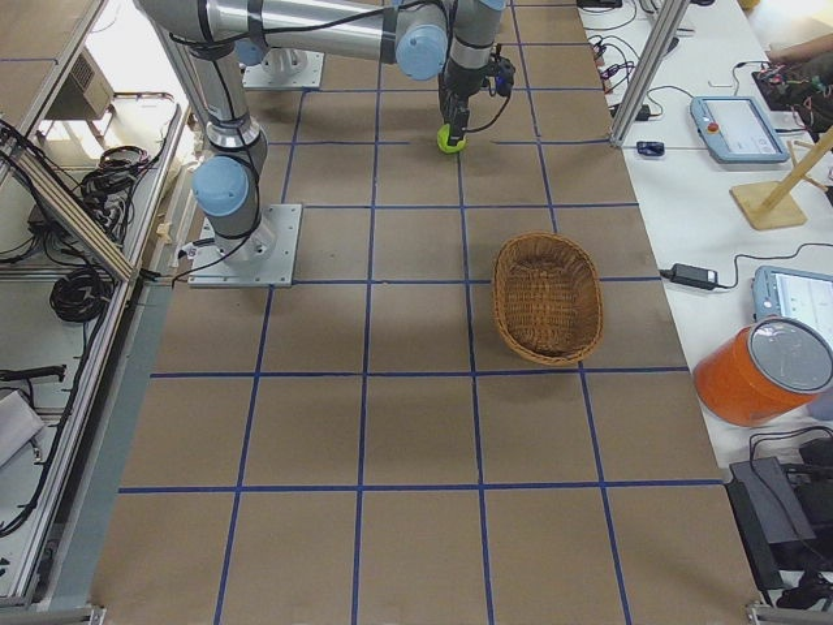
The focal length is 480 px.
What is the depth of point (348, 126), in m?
1.460
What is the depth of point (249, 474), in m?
0.961
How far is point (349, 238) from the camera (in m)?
1.250
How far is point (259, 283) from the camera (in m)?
1.177
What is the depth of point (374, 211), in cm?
129.9
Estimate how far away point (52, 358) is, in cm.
179.7
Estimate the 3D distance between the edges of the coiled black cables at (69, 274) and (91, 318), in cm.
23.4
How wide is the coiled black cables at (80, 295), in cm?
20.3
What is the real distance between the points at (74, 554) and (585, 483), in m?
1.695
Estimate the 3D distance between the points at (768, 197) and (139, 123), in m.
2.707
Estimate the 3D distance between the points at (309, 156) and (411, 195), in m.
0.334
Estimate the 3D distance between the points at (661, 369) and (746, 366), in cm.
15.9
